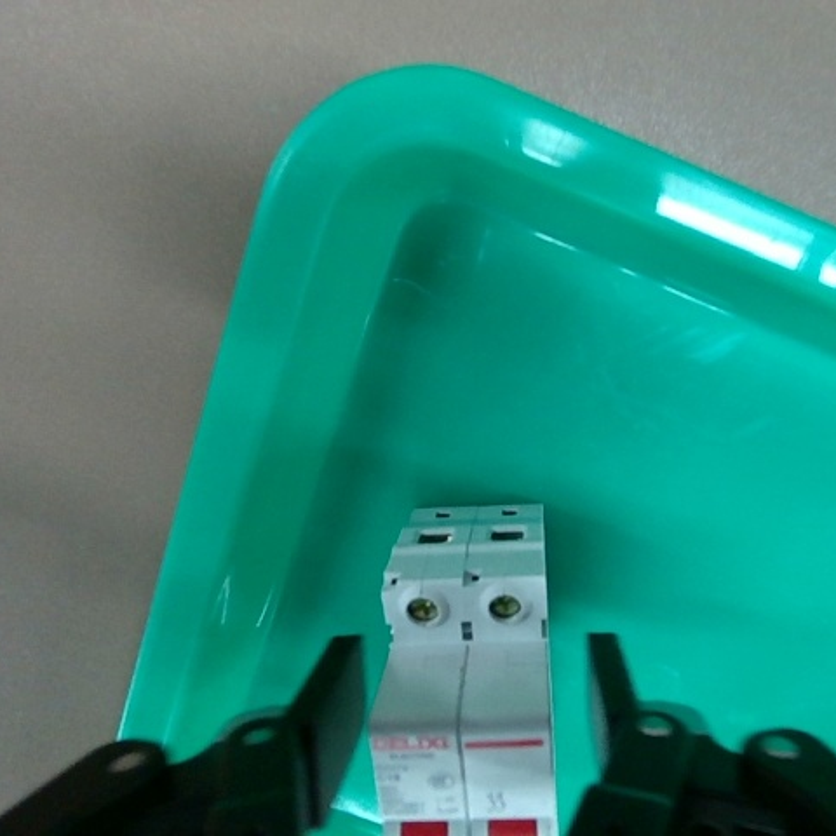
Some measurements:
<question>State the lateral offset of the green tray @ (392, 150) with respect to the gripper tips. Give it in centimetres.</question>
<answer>Left by 1.5 cm.</answer>
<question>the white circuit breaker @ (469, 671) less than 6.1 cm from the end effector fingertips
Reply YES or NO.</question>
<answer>YES.</answer>
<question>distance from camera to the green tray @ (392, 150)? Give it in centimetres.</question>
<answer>13.6 cm.</answer>
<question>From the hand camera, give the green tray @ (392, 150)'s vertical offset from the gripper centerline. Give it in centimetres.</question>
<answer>Up by 11.7 cm.</answer>
